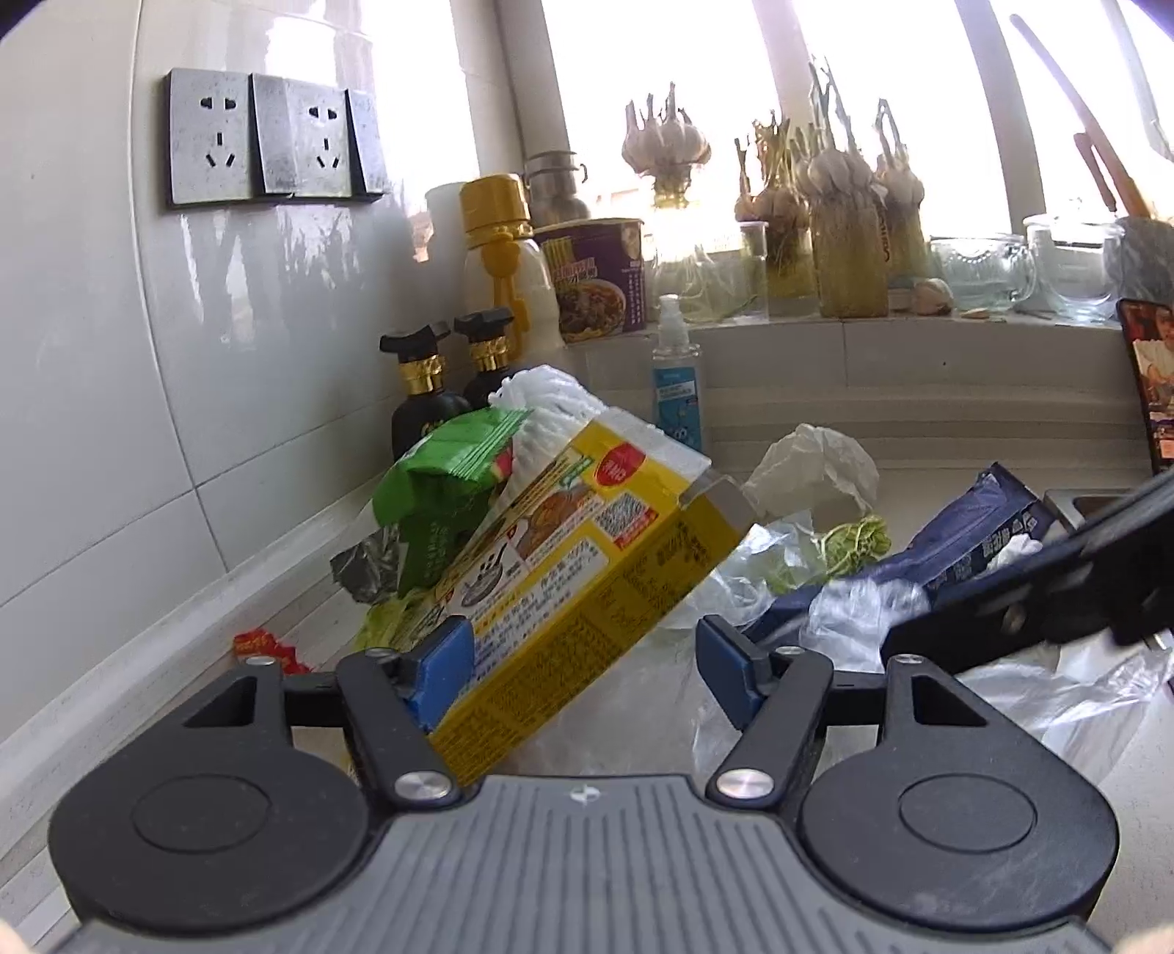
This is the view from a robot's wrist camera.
The physical width of the green foil packet @ [441, 485] comes out to 0.040 meters.
The green foil packet @ [441, 485] lies at roughly 0.189 meters from the camera.
Of the crumpled white tissue @ [815, 470] and the yellow cardboard box @ [580, 558], nearest the camera position is the yellow cardboard box.
The crumpled white tissue @ [815, 470] lies at a distance from the green foil packet @ [441, 485] of about 0.216 meters.
Judging from the image, the green foil packet @ [441, 485] is about 0.101 meters long.
